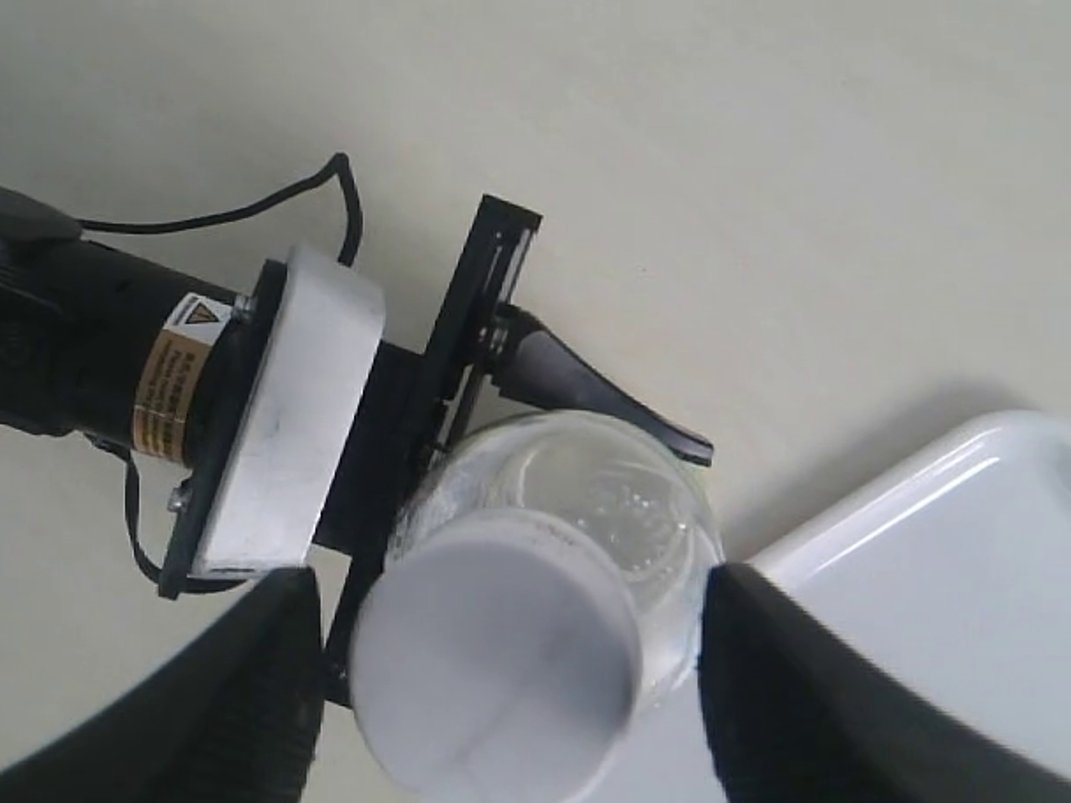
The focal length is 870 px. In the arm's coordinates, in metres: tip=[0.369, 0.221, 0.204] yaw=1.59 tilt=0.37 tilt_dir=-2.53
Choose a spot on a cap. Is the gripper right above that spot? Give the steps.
Cap: pixel (494, 666)
Where the gripper would land: (515, 632)
Gap right in the picture ≈ -0.001 m
Gap up in the picture ≈ -0.002 m
Picture right, in the arm's axes = (cos(yaw), sin(yaw)) = (cos(1.59), sin(1.59)) = (-0.019, 1.000)
Picture up, in the arm's axes = (-sin(yaw), cos(yaw)) = (-1.000, -0.019)
Move = gap right · picture right + gap up · picture up = -0.001 · (-0.019, 1.000) + (-0.002) · (-1.000, -0.019) = (0.002, -0.001) m
New position = tip + move = (0.369, 0.221) + (0.002, -0.001) = (0.371, 0.220) m
Length of the move = √(0.002² + (-0.001)²) = 0.002 m
Lined up (within 0.02 m)? 0.002 < 0.02, so yes
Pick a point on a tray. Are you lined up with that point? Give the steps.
Tray: pixel (948, 530)
Where the gripper would land: (515, 632)
Gap right in the picture ≈ 0.119 m
Gap up in the picture ≈ -0.023 m, after correcting for the viewing angle (in raw pixels, the point is above the landing spot)
Picture right, in the arm's axes = (cos(yaw), sin(yaw)) = (cos(1.59), sin(1.59)) = (-0.019, 1.000)
Picture up, in the arm's axes = (-sin(yaw), cos(yaw)) = (-1.000, -0.019)
Move = gap right · picture right + gap up · picture up = 0.119 · (-0.019, 1.000) + (-0.023) · (-1.000, -0.019) = (0.021, 0.119) m
New position = tip + move = (0.369, 0.221) + (0.021, 0.119) = (0.390, 0.340) m
Length of the move = √(0.021² + 0.119²) = 0.121 m
Lined up (within 0.02 m)? 0.121 ≥ 0.02, so no
